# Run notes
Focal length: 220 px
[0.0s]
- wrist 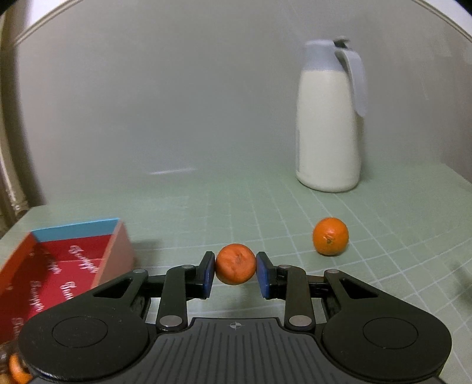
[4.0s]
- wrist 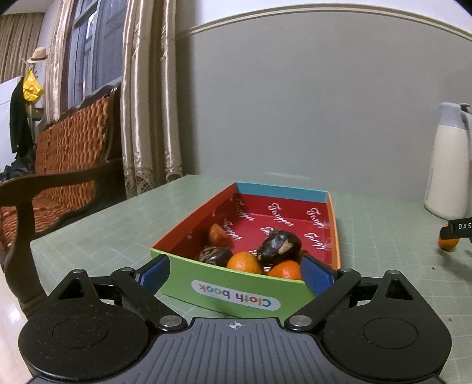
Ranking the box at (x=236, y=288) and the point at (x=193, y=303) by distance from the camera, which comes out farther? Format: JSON {"result": "point at (x=193, y=303)"}
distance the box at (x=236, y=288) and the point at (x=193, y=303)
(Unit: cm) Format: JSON {"result_cm": 5.8}
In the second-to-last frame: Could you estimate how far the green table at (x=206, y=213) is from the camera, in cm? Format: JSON {"result_cm": 34.8}
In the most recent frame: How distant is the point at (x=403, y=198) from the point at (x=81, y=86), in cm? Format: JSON {"result_cm": 226.6}
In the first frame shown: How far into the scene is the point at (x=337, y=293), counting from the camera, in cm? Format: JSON {"result_cm": 7.4}
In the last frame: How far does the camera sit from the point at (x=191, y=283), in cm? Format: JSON {"result_cm": 18.4}
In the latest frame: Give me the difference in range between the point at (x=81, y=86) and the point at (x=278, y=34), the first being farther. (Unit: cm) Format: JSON {"result_cm": 87.7}
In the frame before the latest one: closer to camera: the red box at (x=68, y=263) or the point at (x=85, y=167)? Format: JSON {"result": "red box at (x=68, y=263)"}
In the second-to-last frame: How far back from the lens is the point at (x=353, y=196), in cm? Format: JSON {"result_cm": 35.2}
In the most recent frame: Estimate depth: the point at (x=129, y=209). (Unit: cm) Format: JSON {"result_cm": 43.4}
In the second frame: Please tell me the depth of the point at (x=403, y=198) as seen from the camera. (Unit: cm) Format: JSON {"result_cm": 47.8}
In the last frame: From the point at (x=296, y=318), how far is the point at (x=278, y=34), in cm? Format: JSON {"result_cm": 70.2}
